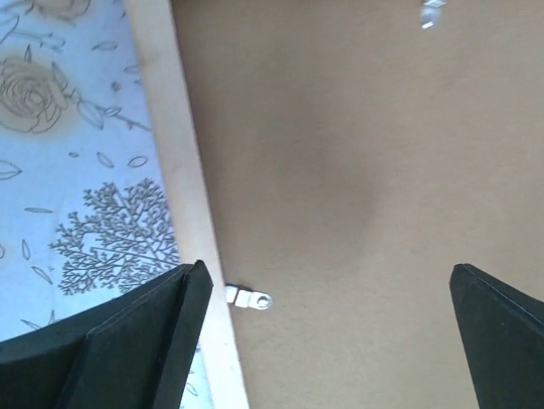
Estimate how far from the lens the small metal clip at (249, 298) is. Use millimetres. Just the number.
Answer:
202
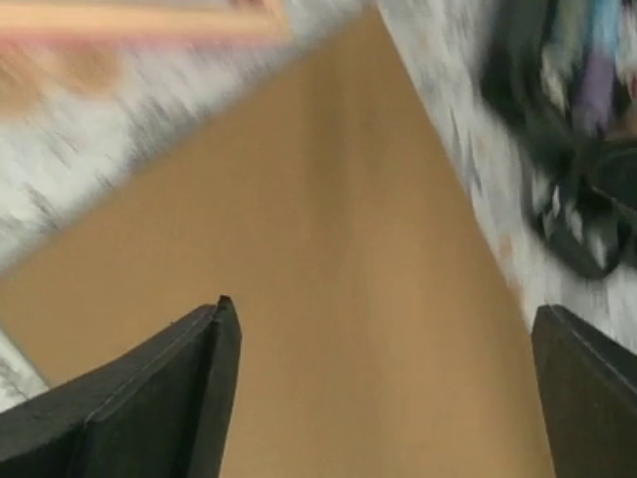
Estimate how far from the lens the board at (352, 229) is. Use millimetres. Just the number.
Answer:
430
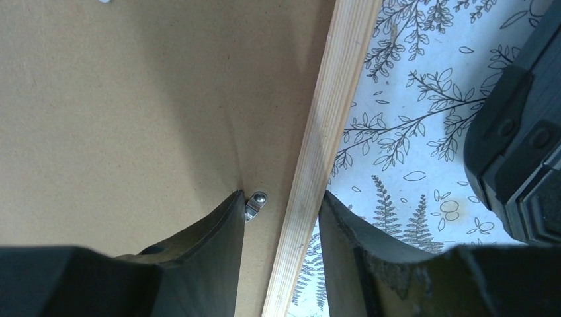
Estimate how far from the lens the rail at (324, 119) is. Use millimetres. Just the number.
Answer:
124
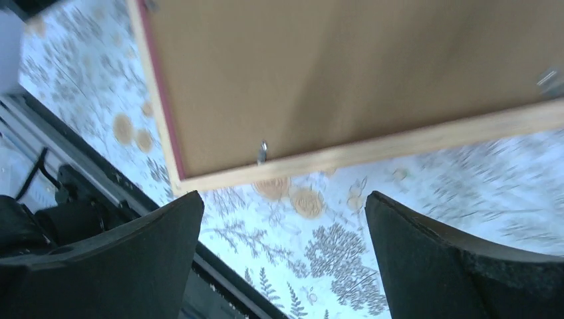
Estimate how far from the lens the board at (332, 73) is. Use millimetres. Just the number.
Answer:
227
